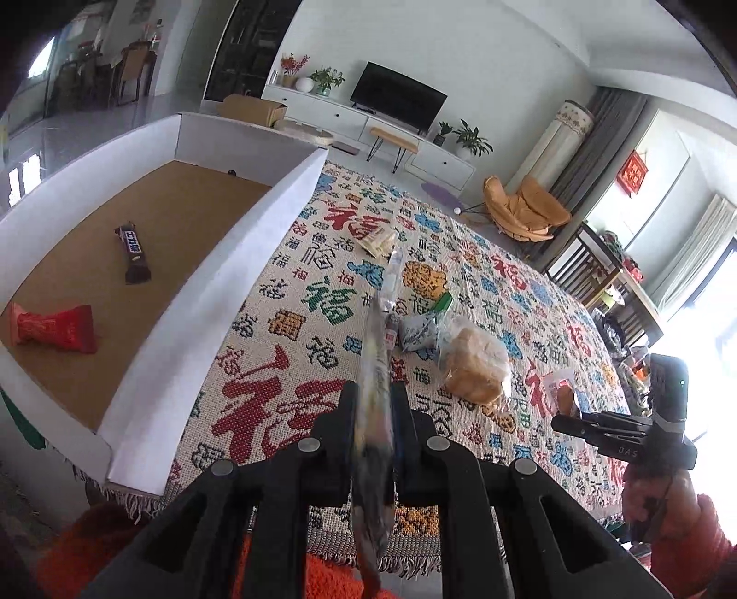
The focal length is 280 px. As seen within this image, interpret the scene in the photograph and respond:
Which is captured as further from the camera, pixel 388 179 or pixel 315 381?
pixel 388 179

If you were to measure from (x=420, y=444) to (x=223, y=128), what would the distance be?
520 millimetres

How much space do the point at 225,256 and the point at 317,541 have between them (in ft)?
0.71

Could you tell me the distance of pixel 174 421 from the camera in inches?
5.75

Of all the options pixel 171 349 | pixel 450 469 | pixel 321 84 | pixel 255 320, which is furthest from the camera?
pixel 321 84

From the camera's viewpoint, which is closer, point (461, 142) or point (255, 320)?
point (255, 320)

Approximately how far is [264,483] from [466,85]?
3.17 meters

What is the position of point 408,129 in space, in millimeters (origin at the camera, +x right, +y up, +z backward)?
(360, 1894, -2408)

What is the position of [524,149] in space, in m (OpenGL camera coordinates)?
(1.605, 1.775, -2.303)

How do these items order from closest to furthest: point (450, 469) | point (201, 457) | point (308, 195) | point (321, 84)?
point (450, 469)
point (201, 457)
point (308, 195)
point (321, 84)

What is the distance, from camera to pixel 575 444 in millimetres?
344

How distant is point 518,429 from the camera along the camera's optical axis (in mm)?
315

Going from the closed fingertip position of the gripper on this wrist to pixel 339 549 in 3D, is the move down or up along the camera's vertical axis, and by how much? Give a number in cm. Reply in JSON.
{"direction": "down", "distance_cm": 14.3}

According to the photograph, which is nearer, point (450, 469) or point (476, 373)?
point (450, 469)

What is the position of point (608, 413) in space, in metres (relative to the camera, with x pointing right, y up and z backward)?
(0.289, -0.118, -0.243)

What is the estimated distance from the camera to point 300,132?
7.038 ft

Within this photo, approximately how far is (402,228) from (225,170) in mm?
352

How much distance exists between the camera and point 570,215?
6.474 ft

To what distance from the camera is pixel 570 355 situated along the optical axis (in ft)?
1.67

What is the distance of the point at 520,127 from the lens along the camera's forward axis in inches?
85.07

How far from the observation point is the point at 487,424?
0.989ft

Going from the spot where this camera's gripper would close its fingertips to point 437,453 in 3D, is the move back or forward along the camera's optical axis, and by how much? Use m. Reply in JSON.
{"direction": "back", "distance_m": 0.060}

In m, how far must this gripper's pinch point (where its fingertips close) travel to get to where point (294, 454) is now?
0.06

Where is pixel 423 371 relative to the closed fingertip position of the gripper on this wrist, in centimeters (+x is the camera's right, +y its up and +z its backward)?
(5.8, -2.8, -18.8)

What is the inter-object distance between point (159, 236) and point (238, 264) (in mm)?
180

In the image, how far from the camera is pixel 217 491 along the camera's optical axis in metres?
0.05

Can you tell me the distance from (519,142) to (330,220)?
295.4cm
